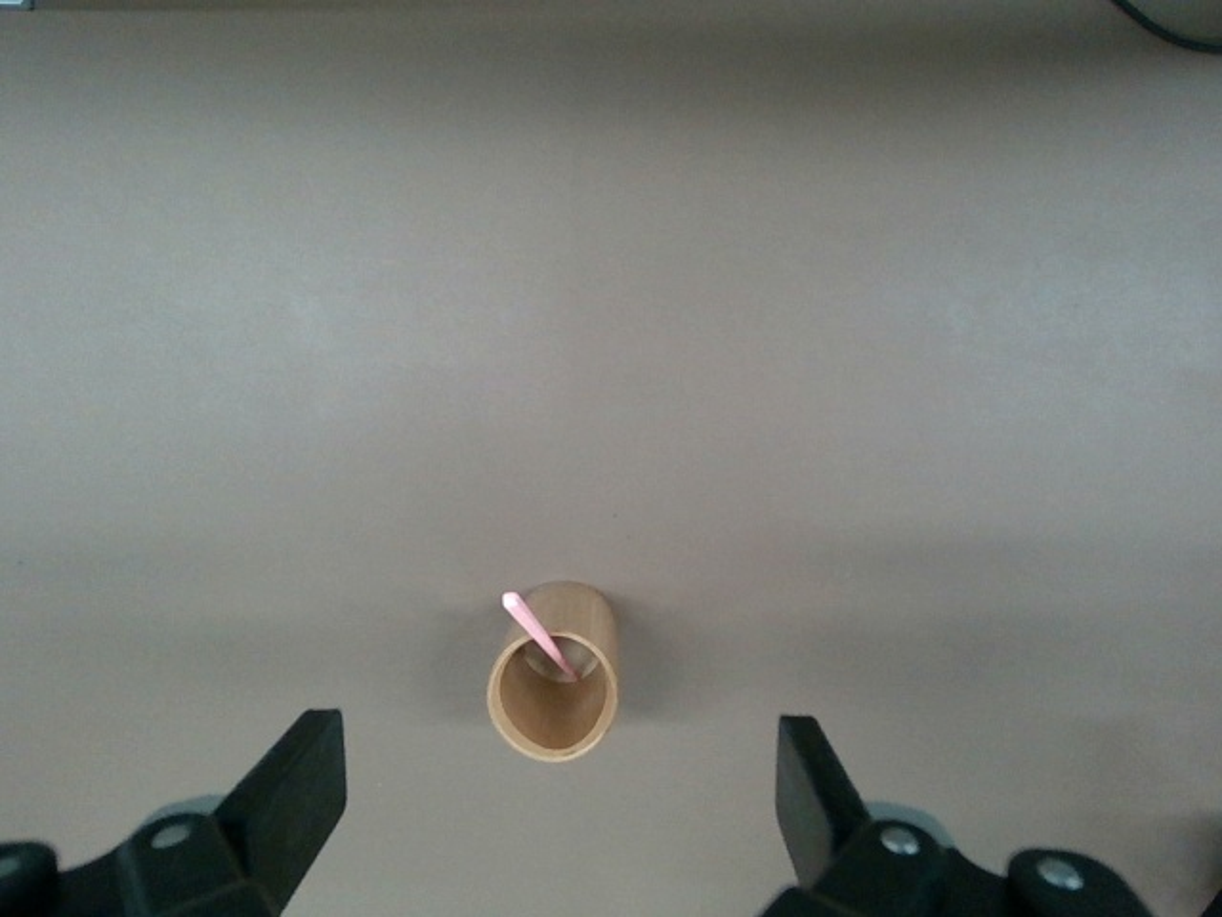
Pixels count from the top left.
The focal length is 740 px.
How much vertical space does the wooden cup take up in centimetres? 12.5 cm
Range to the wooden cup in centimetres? 50.1 cm
